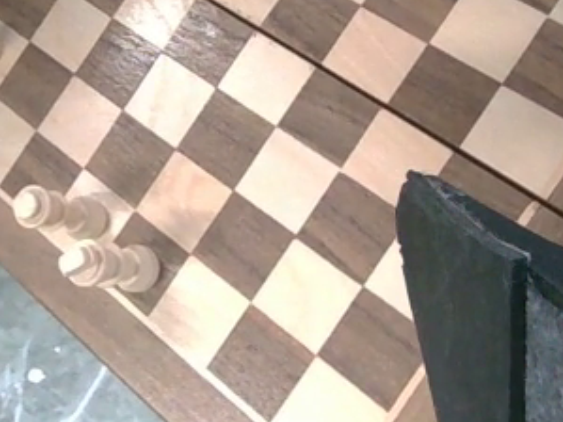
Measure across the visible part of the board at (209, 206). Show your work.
True span ≈ 14.2 cm
Edge pixels: (110, 364), (302, 58)
Span in pixels = √((302 − 110)² + (364 − 58)²) = 361 px
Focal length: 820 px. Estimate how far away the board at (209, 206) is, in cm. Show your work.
Depth = focal length × true span ÷ span in pixels = 820 × 14.2 ÷ 361 = 32.3 cm
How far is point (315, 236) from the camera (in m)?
0.30
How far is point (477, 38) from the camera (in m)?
0.30
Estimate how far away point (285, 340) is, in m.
0.30
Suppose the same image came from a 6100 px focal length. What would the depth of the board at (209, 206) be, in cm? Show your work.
Depth = focal length × true span ÷ span in pixels = 6100 × 14.2 ÷ 361 = 239.9 cm
